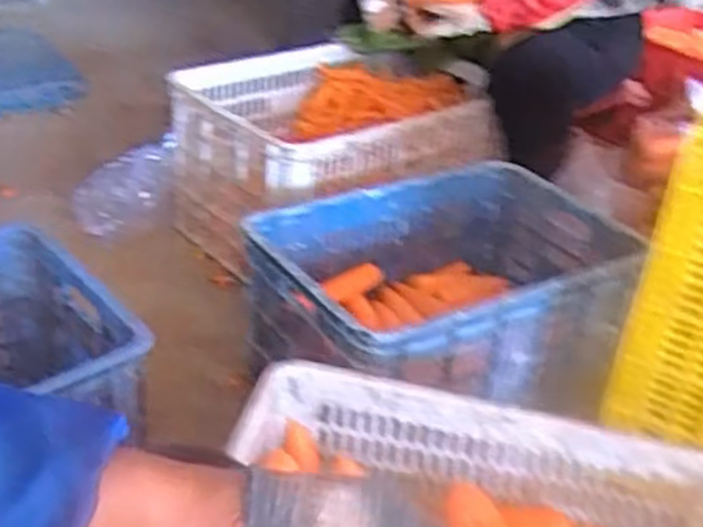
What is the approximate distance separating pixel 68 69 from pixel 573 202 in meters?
1.40

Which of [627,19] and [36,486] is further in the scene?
[627,19]

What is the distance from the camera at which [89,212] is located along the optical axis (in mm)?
1705

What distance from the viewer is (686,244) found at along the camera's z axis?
1.09 m

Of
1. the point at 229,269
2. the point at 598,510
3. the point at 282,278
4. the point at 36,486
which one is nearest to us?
the point at 36,486

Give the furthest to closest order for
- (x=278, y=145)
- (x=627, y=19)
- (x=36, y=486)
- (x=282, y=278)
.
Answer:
(x=627, y=19) → (x=278, y=145) → (x=282, y=278) → (x=36, y=486)

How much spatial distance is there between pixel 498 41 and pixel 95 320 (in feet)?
3.40

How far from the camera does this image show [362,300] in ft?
4.84

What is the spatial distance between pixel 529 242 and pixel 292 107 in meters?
0.60

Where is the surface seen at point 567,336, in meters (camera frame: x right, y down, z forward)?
(0.316, 0.106, 1.331)

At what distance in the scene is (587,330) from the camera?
1.34 meters

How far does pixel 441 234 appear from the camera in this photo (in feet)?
5.25

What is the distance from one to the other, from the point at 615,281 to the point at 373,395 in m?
0.49

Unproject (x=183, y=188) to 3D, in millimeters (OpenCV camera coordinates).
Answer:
(-336, -150, 1745)

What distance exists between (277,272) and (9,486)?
0.85 meters

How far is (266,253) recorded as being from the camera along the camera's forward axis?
4.078 ft

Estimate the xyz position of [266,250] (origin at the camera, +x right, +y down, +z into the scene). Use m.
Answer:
(-0.119, -0.018, 1.240)

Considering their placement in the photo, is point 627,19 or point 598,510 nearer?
point 598,510

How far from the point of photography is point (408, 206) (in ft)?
4.89

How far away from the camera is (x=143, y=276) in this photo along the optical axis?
1679mm

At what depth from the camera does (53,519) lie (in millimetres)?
389

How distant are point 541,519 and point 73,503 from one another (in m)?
0.72

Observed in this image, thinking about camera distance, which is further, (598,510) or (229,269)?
(229,269)
